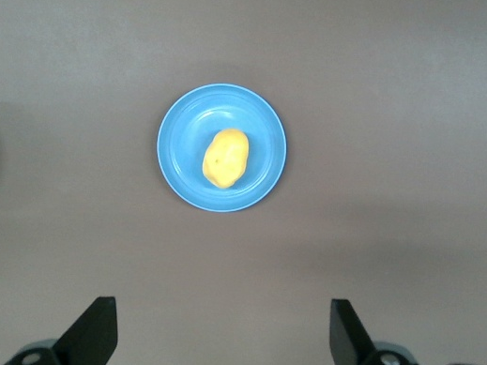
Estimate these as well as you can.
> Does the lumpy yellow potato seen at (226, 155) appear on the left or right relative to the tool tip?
Left, as far as I can tell.
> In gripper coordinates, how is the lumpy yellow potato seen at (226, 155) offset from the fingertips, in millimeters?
Move the gripper 22 mm to the left, 45 mm up and 380 mm forward.
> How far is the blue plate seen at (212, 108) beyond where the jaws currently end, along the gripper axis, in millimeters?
Estimated 420 mm.
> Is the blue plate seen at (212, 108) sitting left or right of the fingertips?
Left, as far as I can tell.
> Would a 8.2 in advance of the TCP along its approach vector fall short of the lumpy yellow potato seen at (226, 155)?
yep
